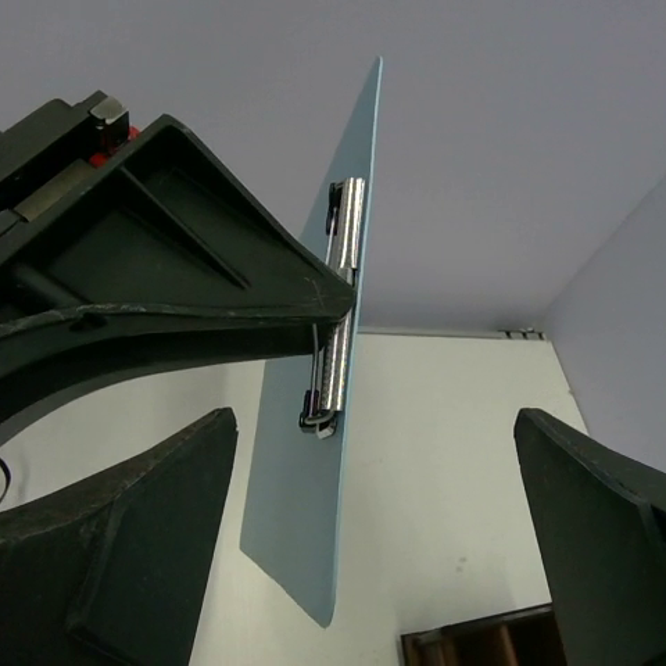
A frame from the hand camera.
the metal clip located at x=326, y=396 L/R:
left
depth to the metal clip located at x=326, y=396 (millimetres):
170
